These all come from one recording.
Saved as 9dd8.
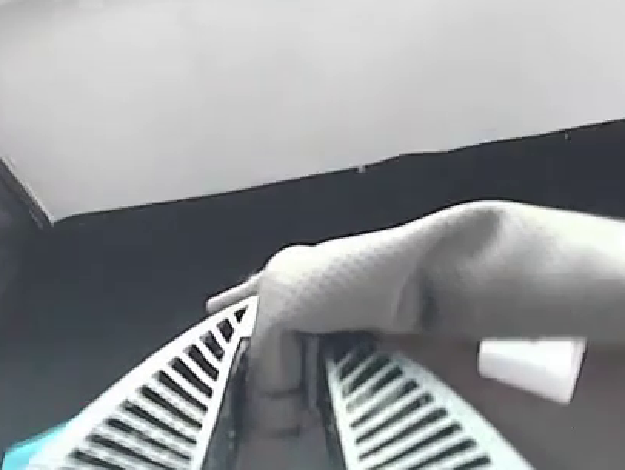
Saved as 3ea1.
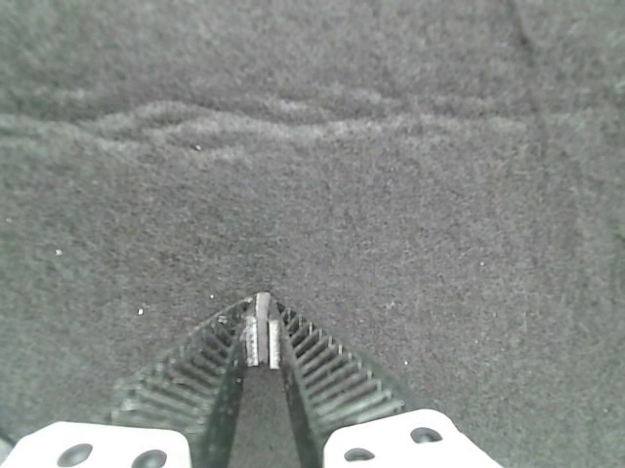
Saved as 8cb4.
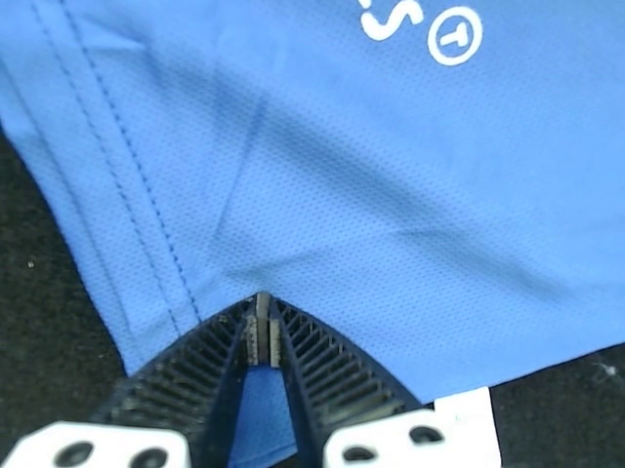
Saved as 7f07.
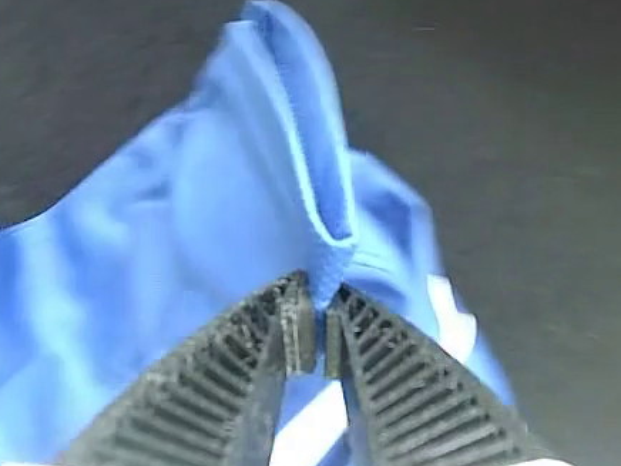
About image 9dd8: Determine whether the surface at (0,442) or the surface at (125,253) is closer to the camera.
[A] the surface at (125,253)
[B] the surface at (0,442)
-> [B]
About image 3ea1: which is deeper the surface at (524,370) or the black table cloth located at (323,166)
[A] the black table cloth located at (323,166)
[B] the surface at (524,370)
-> [B]
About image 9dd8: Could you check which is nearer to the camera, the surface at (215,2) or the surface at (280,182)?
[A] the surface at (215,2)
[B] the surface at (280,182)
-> [A]
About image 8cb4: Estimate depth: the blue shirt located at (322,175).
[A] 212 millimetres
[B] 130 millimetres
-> [B]
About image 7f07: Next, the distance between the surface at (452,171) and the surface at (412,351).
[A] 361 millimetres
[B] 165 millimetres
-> [B]
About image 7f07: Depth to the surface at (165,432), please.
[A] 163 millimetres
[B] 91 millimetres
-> [B]
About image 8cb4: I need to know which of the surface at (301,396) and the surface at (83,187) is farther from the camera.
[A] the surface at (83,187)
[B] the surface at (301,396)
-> [A]
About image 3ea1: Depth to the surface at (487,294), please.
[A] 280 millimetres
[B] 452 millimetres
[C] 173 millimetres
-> [C]
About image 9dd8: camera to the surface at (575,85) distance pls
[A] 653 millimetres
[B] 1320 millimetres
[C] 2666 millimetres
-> [A]
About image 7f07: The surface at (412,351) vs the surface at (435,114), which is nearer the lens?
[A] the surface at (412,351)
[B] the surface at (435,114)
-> [A]
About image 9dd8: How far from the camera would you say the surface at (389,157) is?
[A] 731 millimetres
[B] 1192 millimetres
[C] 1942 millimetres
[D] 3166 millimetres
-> [A]
